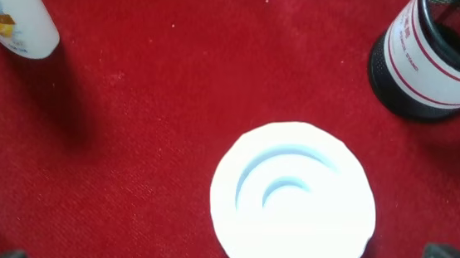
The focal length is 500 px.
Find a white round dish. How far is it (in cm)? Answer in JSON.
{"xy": [291, 203], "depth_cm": 33.2}
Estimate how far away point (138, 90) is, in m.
0.364
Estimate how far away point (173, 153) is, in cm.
35.4
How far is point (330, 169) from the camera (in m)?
0.327
